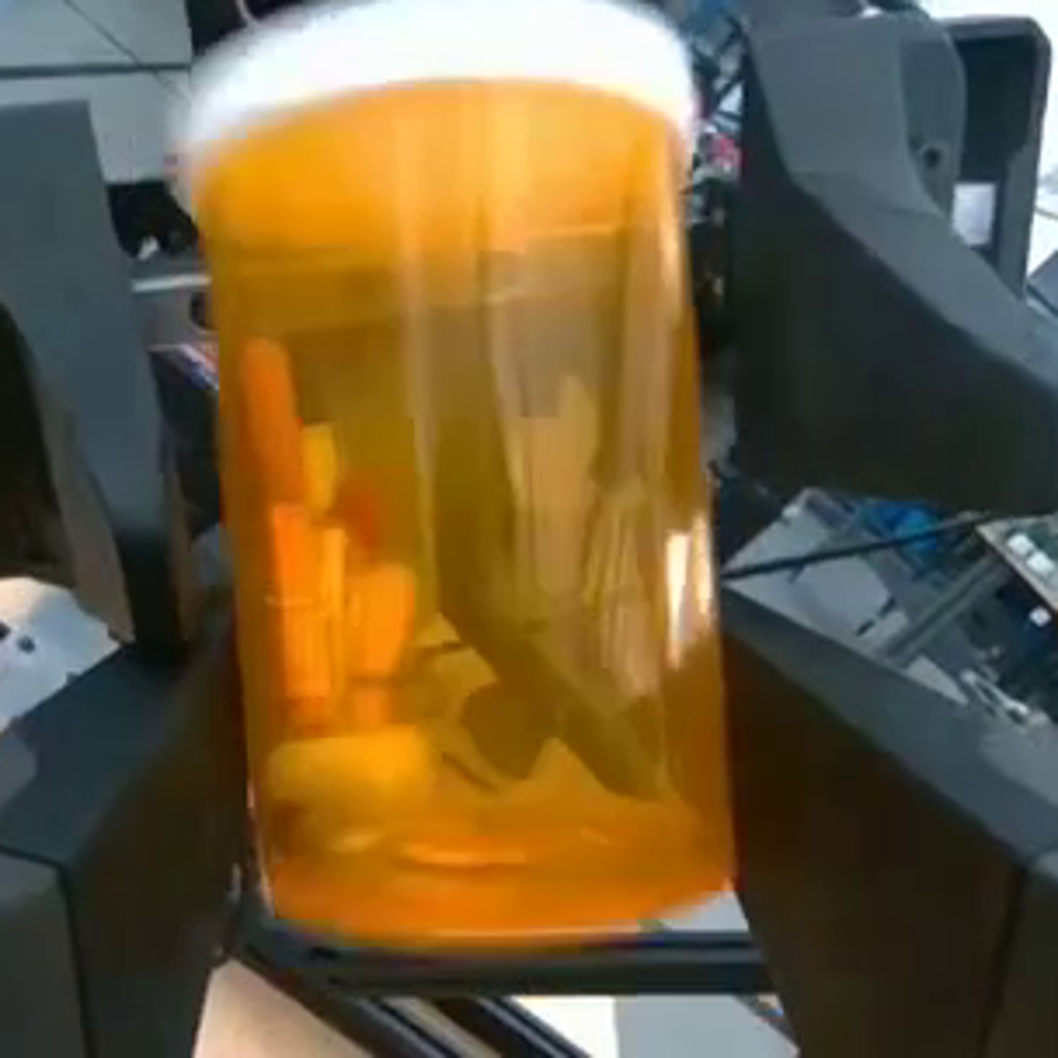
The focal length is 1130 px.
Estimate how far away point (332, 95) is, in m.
0.088
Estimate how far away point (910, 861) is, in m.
0.068
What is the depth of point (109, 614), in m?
0.091
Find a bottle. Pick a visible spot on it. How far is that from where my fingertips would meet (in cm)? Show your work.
Where the fingertips would meet: pixel (471, 639), depth: about 11.0 cm
Bottle: pixel (433, 140), depth: about 8.6 cm
Forward = object depth - fingertip depth = 8.6 - 11.0 = -2.4 cm
Right of the fingertips: about -0.5 cm
Down from the fingertips: about -4.2 cm
Distance = sqrt(forward^2 + right^2 + down^2) = sqrt((-2.4)^2 + (-0.5)^2 + (-4.2)^2) = 4.9 cm
